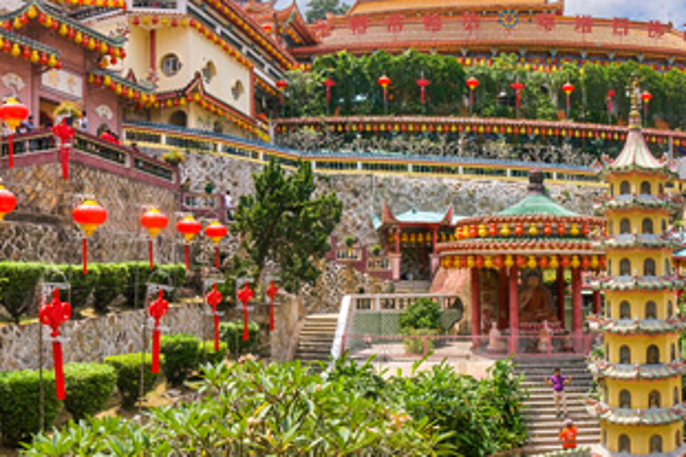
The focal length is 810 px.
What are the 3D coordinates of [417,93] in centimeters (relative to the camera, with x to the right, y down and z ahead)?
(454, -806, 4851)

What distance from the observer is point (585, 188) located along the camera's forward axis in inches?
1592

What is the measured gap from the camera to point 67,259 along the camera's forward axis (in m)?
19.4

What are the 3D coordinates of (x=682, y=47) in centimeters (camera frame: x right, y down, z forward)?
(2464, -1312, 5734)

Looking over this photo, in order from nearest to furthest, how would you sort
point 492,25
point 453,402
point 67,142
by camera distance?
point 453,402 < point 67,142 < point 492,25

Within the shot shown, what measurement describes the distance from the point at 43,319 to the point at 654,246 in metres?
9.71

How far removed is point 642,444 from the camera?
13269mm

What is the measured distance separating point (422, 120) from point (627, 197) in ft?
103

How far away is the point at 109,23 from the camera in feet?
119

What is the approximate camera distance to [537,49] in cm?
5589

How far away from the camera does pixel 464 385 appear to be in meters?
17.5

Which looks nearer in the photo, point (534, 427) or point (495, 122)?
point (534, 427)

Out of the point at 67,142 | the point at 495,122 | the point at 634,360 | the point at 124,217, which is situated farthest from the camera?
the point at 495,122

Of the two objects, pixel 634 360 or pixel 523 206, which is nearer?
pixel 634 360

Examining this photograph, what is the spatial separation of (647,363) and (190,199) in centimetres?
2175

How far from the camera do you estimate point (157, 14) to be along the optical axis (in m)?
36.6

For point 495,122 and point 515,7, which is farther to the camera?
point 515,7

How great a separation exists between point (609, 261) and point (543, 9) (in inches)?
2018

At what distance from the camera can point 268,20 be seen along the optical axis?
182 feet

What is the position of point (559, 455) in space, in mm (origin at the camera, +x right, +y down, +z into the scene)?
(4210, 4416, 15553)

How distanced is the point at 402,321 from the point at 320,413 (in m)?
17.9

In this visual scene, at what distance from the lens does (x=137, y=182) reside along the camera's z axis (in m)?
24.6

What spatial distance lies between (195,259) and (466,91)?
87.4ft
